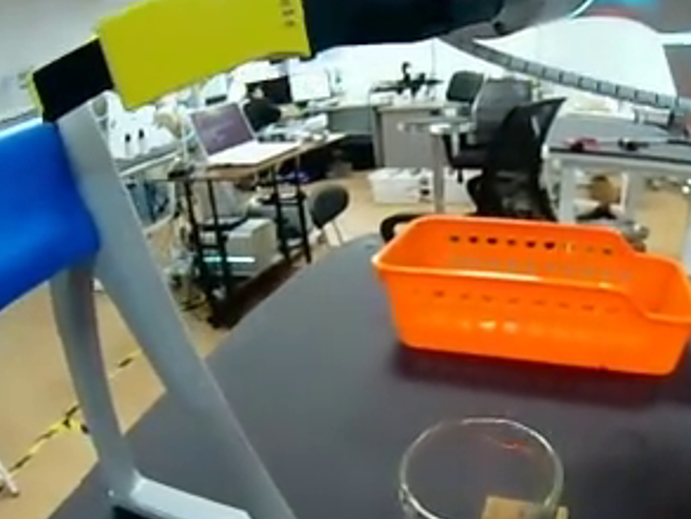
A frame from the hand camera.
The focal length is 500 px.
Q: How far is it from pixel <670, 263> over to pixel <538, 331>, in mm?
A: About 186 millimetres.
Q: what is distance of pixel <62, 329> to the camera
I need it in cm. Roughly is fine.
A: About 25 centimetres.
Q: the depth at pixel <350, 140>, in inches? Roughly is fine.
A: About 208 inches.
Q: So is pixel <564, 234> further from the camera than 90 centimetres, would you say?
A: No.
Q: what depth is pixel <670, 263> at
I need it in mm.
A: About 441 millimetres.
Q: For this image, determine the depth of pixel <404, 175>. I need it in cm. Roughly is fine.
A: About 377 centimetres.
